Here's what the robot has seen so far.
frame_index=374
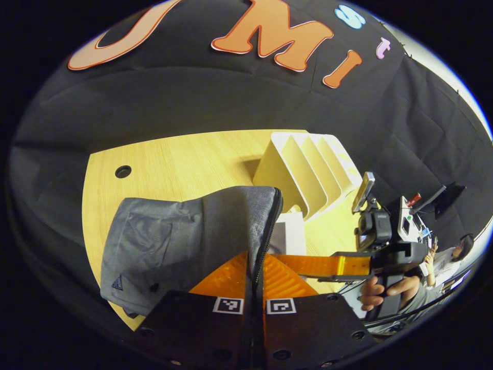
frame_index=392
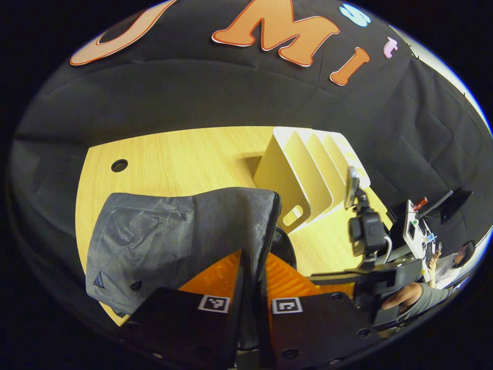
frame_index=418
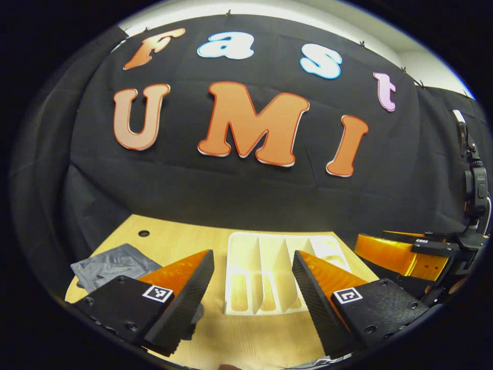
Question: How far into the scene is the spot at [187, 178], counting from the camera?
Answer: approximately 63.1 centimeters

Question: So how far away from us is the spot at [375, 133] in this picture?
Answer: approximately 51.2 centimeters

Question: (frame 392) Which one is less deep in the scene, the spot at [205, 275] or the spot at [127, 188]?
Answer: the spot at [205, 275]

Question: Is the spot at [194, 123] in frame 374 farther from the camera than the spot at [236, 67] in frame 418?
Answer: yes

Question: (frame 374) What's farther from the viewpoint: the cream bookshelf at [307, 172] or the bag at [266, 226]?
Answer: the cream bookshelf

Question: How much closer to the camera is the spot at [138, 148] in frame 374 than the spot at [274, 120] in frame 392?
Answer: 23.0 centimeters

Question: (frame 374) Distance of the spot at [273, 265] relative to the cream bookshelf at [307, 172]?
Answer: approximately 35.4 centimeters

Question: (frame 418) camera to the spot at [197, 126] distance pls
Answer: approximately 53.4 centimeters

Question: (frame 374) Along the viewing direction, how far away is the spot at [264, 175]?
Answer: approximately 46.5 centimeters

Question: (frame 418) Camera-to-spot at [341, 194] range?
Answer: approximately 66.5 centimeters

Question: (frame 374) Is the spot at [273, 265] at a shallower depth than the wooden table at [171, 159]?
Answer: yes

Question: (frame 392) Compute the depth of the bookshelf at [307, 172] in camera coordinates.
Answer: approximately 39.6 centimeters

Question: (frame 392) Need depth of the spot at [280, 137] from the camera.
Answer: approximately 40.7 centimeters

